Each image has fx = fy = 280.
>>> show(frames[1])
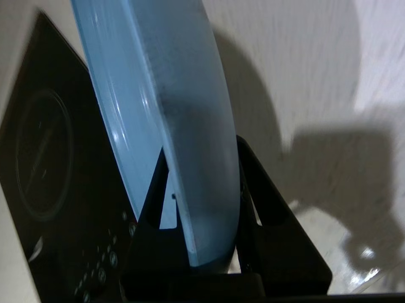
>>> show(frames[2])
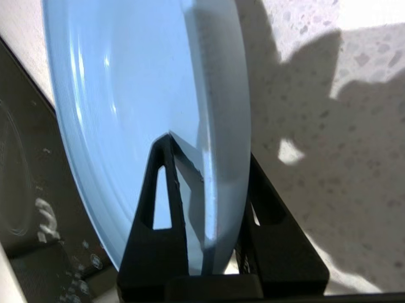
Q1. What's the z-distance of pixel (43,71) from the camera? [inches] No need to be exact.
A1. approx. 11 in

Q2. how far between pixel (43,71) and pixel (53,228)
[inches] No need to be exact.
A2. approx. 7 in

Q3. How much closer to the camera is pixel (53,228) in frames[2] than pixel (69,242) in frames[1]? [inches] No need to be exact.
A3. 2 in

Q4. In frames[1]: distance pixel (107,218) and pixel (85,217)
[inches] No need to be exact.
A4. approx. 2 in

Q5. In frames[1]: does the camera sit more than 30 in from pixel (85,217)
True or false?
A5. false

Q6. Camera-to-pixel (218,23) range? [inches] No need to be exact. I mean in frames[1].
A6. approx. 10 in

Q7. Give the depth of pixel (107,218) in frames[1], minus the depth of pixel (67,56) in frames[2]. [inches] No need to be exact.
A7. 5 in

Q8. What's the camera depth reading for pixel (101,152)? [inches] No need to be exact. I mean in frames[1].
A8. approx. 14 in

